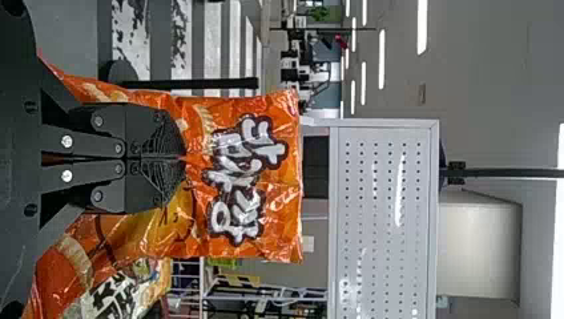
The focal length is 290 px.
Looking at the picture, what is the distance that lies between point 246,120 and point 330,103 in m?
8.650

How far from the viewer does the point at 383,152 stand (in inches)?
20.62

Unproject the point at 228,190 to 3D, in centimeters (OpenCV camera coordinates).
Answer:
(-4.5, 2.7, 24.2)

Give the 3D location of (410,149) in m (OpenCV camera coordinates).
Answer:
(0.232, -0.016, 0.520)

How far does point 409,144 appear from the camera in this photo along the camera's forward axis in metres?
0.520

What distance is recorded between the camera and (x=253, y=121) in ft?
0.798

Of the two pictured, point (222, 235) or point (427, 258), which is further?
point (427, 258)

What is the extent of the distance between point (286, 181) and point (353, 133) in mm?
308

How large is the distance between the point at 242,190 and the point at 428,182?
1.338ft

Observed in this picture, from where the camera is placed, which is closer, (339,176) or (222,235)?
(222,235)

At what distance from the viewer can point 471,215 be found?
6.973ft

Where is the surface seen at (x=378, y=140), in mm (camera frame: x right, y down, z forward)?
(175, -33, 523)

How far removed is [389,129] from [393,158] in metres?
0.054

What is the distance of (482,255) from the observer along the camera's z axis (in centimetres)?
212.5

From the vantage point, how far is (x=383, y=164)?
525 millimetres

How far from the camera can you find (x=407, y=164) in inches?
20.55

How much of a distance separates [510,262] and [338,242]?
2.305m

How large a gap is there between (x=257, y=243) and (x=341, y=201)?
30.6cm

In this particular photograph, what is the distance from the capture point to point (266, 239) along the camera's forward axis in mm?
258

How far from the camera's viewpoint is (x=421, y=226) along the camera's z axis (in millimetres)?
527
